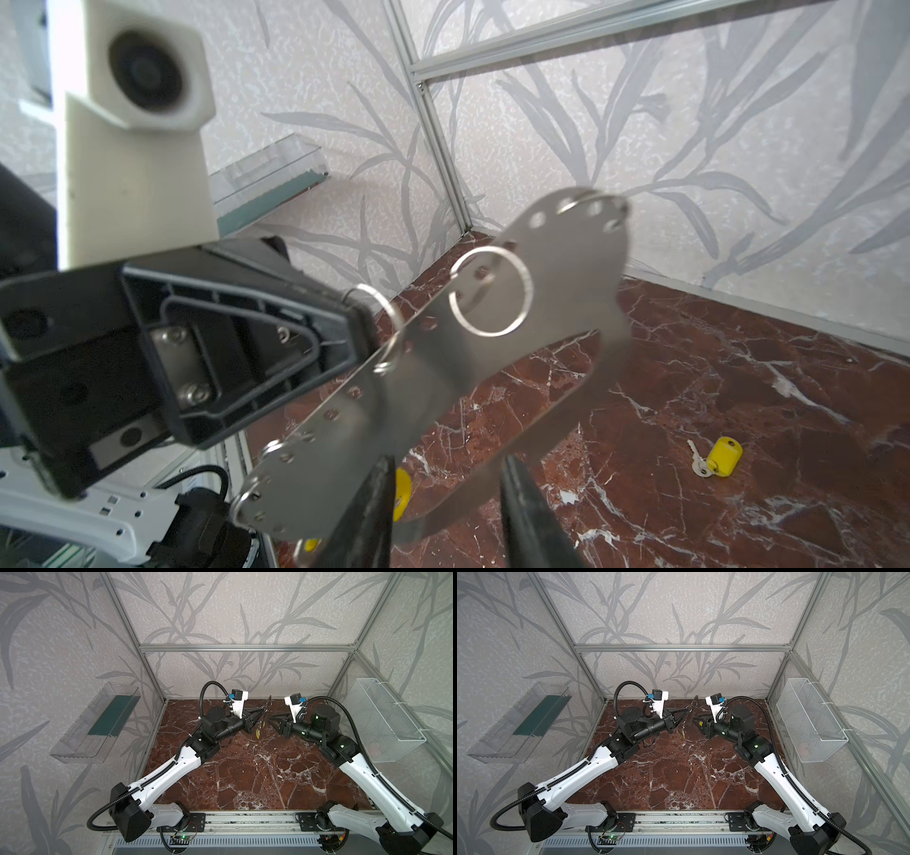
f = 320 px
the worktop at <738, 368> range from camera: 16.8 inches
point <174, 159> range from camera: 4.8 inches
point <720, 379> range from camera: 16.7 inches
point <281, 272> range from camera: 4.3 inches
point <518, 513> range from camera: 2.8 inches
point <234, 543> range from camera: 17.6 inches
